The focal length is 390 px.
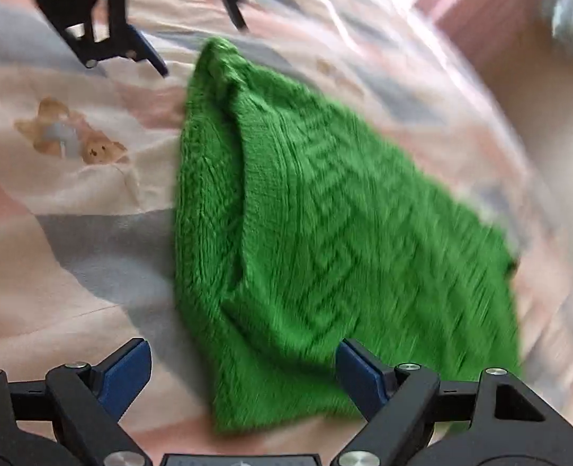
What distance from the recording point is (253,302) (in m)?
0.191

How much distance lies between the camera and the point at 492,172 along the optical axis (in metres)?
0.561

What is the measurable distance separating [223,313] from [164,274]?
1.42 inches

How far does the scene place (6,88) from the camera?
0.609ft

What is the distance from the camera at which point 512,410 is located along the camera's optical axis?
74 millimetres

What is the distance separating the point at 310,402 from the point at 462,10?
2177mm

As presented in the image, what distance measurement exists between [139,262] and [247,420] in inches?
3.68

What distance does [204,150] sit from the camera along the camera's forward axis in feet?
0.749

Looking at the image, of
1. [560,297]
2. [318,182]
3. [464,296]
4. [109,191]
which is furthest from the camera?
[560,297]

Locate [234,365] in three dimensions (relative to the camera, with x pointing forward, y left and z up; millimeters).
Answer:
(177, 24, -62)

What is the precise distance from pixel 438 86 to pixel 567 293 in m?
0.408

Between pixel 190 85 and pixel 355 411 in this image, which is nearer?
pixel 355 411

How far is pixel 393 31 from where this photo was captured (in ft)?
2.350

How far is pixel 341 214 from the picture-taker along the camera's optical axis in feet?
0.831

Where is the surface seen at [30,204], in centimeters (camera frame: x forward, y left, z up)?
(16.5, 12.5, 1.6)

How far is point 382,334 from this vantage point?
23.3 centimetres

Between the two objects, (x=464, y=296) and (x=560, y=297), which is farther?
(x=560, y=297)

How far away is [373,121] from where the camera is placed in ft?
1.396

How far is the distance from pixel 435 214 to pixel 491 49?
2.163 metres

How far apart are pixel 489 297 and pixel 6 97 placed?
405 mm

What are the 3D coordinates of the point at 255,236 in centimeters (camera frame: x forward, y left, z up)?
(21.0, 1.6, -0.2)

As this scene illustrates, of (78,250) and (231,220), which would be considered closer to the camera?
(78,250)

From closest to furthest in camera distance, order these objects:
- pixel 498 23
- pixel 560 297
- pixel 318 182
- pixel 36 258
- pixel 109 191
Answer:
pixel 36 258 → pixel 109 191 → pixel 318 182 → pixel 560 297 → pixel 498 23
